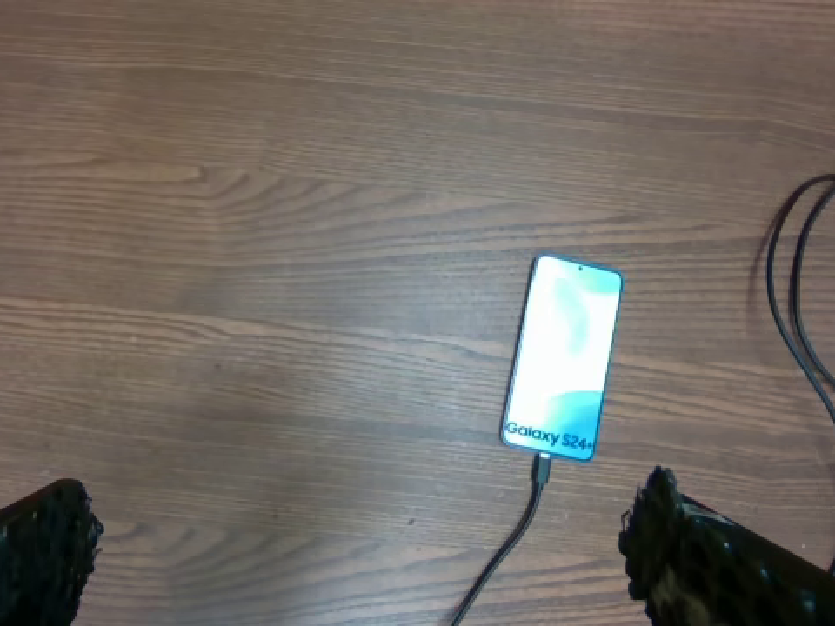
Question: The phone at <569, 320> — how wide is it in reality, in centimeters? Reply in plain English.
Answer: The real-world width of the phone at <569, 320> is close to 7.4 centimeters.

